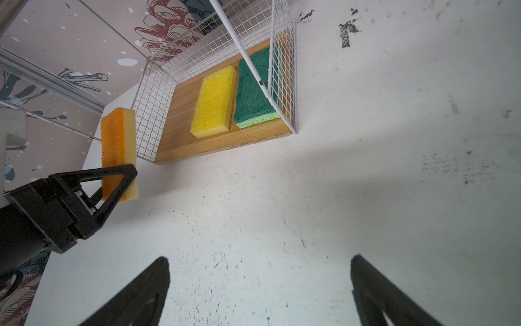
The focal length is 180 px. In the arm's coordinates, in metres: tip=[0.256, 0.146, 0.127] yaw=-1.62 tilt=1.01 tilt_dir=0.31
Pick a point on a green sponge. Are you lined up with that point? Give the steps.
Green sponge: at (254, 109)
Where the gripper would land if lowered straight down: (313, 258)
Gap right in the image ~ -0.047 m
Gap up in the image ~ 0.171 m
Image right, in the arm's axes = (cos(yaw), sin(yaw)) = (cos(-1.62), sin(-1.62)) = (-0.049, -0.999)
Image up, in the arm's axes = (-sin(yaw), cos(yaw)) = (0.999, -0.049)
Move = gap right * image right + gap up * image up = -0.047 * (-0.049, -0.999) + 0.171 * (0.999, -0.049) = (0.173, 0.039) m
Goal = tip + move = (0.256, 0.146) + (0.173, 0.039) = (0.429, 0.185) m
Distance to move = sqrt(0.173**2 + 0.039**2) = 0.177 m
Lined up (within 0.02 m)? 0.177 >= 0.02, so no
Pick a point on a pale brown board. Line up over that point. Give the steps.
Pale brown board: at (180, 145)
Where the gripper would land if lowered straight down: (313, 258)
Gap right in the image ~ -0.222 m
Gap up in the image ~ 0.179 m
Image right, in the arm's axes = (cos(yaw), sin(yaw)) = (cos(-1.62), sin(-1.62)) = (-0.049, -0.999)
Image up, in the arm's axes = (-sin(yaw), cos(yaw)) = (0.999, -0.049)
Move = gap right * image right + gap up * image up = -0.222 * (-0.049, -0.999) + 0.179 * (0.999, -0.049) = (0.190, 0.213) m
Goal = tip + move = (0.256, 0.146) + (0.190, 0.213) = (0.446, 0.359) m
Distance to move = sqrt(0.190**2 + 0.213**2) = 0.285 m
Lined up before moving (within 0.02 m)? 0.285 >= 0.02, so no
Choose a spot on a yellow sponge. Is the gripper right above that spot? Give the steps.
Yellow sponge: at (212, 114)
Where the gripper would land if lowered straight down: (313, 258)
Gap right in the image ~ -0.126 m
Gap up in the image ~ 0.195 m
Image right, in the arm's axes = (cos(yaw), sin(yaw)) = (cos(-1.62), sin(-1.62)) = (-0.049, -0.999)
Image up, in the arm's axes = (-sin(yaw), cos(yaw)) = (0.999, -0.049)
Move = gap right * image right + gap up * image up = -0.126 * (-0.049, -0.999) + 0.195 * (0.999, -0.049) = (0.201, 0.116) m
Goal = tip + move = (0.256, 0.146) + (0.201, 0.116) = (0.457, 0.262) m
Distance to move = sqrt(0.201**2 + 0.116**2) = 0.232 m
Lined up (within 0.02 m)? 0.232 >= 0.02, so no
